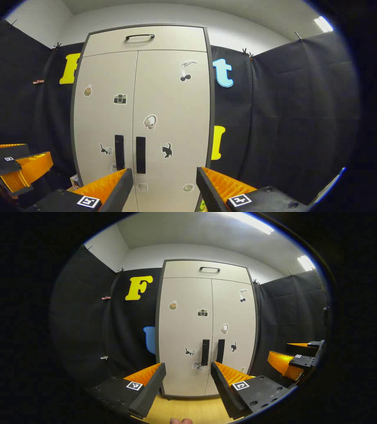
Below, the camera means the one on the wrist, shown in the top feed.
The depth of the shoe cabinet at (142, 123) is 410 millimeters.
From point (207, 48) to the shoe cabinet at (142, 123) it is 400 millimeters.
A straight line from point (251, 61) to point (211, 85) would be 654 millimeters long.
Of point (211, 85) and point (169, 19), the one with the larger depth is point (169, 19).
